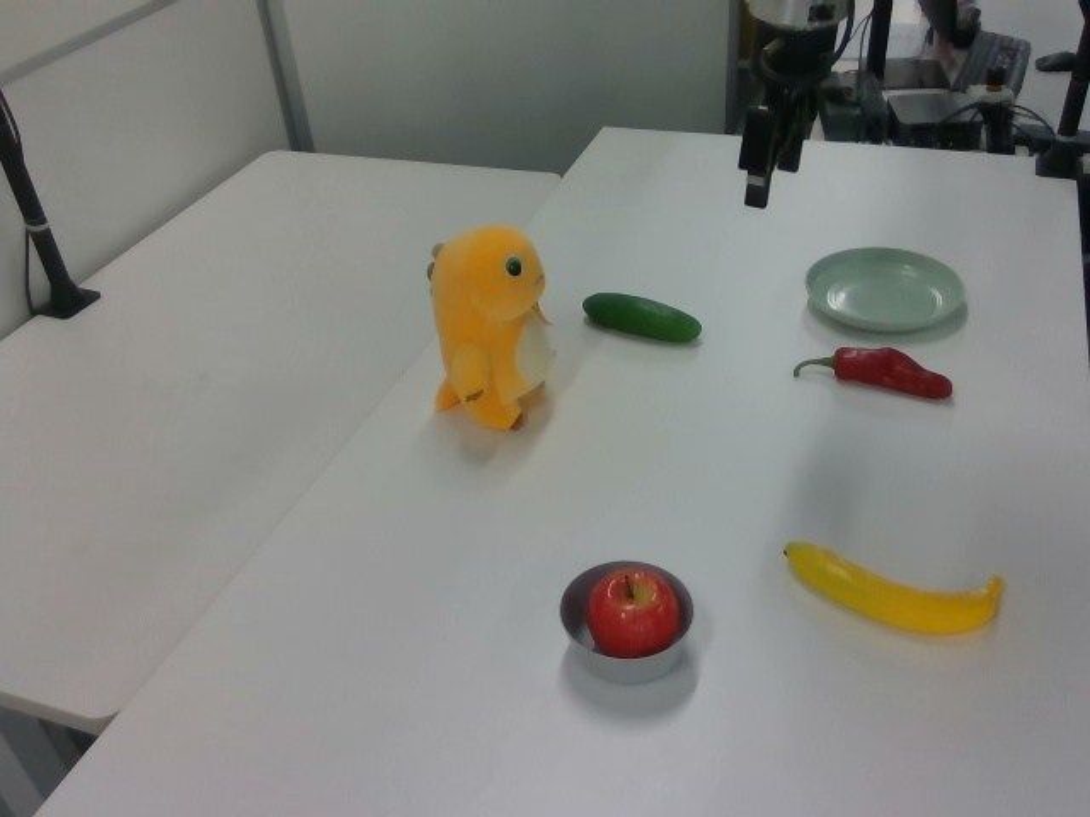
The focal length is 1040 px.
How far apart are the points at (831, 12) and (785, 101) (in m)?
0.09
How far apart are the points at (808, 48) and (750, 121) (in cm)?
7.9
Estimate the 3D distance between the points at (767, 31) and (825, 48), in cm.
5.4
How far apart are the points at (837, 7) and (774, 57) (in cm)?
6.6
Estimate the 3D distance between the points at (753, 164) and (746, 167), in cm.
0.7
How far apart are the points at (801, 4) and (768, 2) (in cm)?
2.9
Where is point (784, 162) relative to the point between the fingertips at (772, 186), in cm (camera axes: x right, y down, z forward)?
1.8, -3.0, 2.6
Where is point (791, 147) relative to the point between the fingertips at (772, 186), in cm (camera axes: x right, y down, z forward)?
2.2, -4.3, 1.4
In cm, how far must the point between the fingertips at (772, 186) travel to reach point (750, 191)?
5.9
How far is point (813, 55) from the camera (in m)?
0.93
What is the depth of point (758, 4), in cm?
92.0
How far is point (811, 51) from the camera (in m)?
0.93
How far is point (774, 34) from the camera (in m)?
0.93
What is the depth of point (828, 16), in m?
0.89
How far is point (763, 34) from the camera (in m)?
0.94
